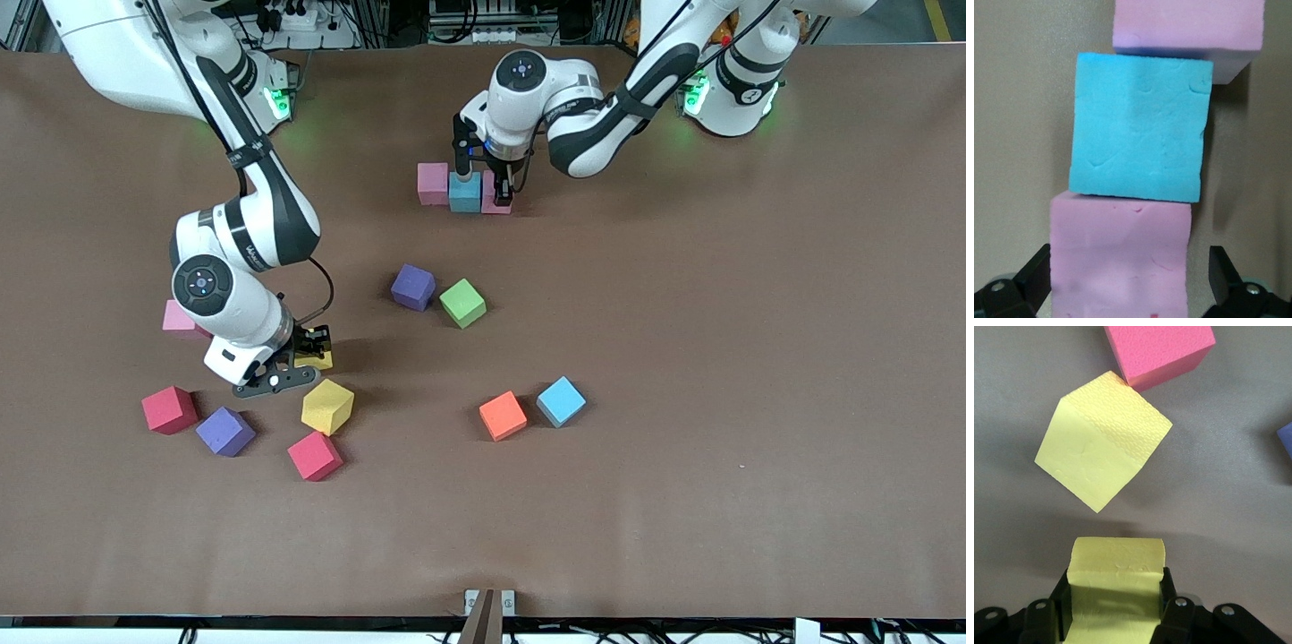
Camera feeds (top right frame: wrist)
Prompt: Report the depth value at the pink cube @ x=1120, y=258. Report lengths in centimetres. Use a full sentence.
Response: Along the camera's viewing axis, the pink cube @ x=1120, y=258 is 11.5 cm out.

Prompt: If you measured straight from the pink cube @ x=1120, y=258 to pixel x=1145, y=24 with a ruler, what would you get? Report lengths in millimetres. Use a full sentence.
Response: The distance separating the pink cube @ x=1120, y=258 and pixel x=1145, y=24 is roughly 102 mm.

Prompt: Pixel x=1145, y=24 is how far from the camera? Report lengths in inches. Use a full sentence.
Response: The depth of pixel x=1145, y=24 is 4.2 in.

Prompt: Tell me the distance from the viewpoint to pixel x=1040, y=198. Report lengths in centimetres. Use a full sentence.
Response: The distance from the camera to pixel x=1040, y=198 is 17.5 cm.

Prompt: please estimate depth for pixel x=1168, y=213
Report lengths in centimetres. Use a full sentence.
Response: The range from the camera to pixel x=1168, y=213 is 11.2 cm.

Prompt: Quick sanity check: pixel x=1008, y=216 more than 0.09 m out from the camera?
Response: yes

